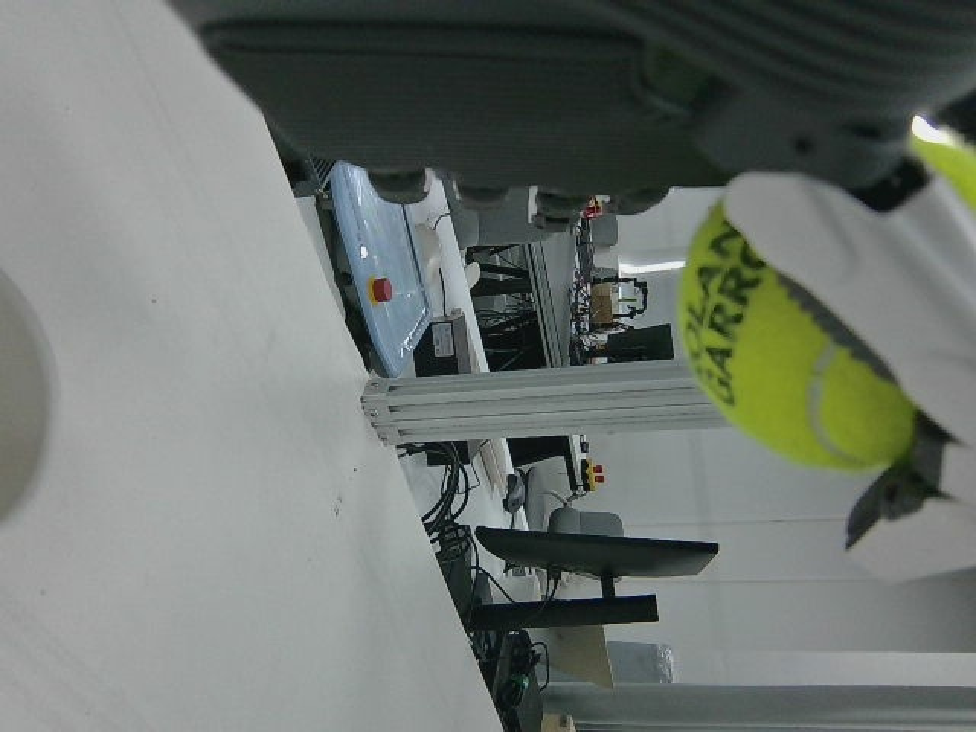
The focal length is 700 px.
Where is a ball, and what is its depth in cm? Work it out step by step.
Pixel: (784, 380)
Edges: (683, 270), (876, 468)
Size in pixels = √((876 - 683)² + (468 - 270)²) = 277 px
Actual size ≈ 7.6 cm
Depth = focal length × actual size / size in pixels = 700 × 7.6 / 277 = 19.2 cm
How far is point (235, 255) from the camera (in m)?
0.513
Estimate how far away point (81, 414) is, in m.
0.362
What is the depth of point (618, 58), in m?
0.080
